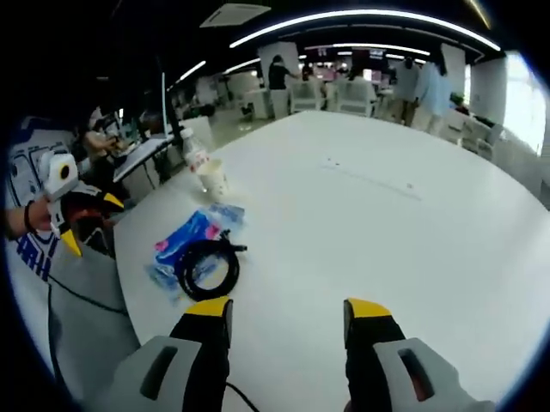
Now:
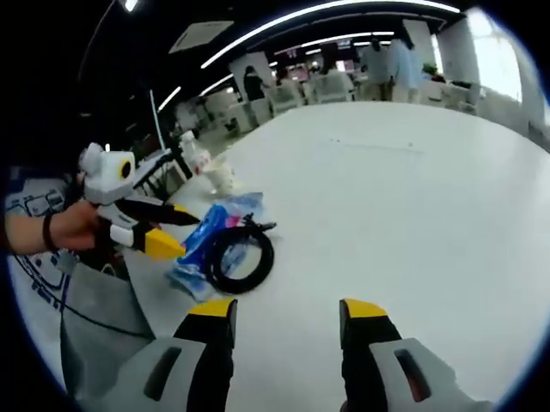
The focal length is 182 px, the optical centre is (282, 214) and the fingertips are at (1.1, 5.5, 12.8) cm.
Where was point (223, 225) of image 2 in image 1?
[203, 234]
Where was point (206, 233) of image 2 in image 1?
[186, 237]
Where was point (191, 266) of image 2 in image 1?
[167, 267]
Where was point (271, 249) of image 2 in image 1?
[237, 268]
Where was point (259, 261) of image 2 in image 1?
[225, 276]
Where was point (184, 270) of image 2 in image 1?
[161, 270]
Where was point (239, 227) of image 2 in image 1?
[215, 240]
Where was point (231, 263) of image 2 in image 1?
[202, 272]
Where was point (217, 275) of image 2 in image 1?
[188, 280]
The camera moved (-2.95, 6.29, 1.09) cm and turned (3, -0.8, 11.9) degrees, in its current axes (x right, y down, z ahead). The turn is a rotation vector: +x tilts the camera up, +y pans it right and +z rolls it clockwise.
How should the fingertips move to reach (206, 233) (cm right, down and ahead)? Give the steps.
Same point in image 1: (186, 237)
Lens distortion: too large to triangulate
Depth by eye ~ 28.2 cm
Right of the camera ~ -12.5 cm
Down from the camera ~ 3.1 cm
From the fingertips = (right, down, depth) - fingertips = (-12.5, 3.1, 28.2) - (1.1, 5.5, 12.8) = (-13.6, -2.4, 15.4) cm
Between the fingers? no
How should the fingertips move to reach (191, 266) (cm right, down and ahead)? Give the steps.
Same point in image 1: (167, 267)
Lens distortion: too large to triangulate
Depth by eye ~ 24.4 cm
Right of the camera ~ -13.9 cm
Down from the camera ~ 7.9 cm
From the fingertips = (right, down, depth) - fingertips = (-13.9, 7.9, 24.4) - (1.1, 5.5, 12.8) = (-15.0, 2.4, 11.6) cm
Between the fingers? no
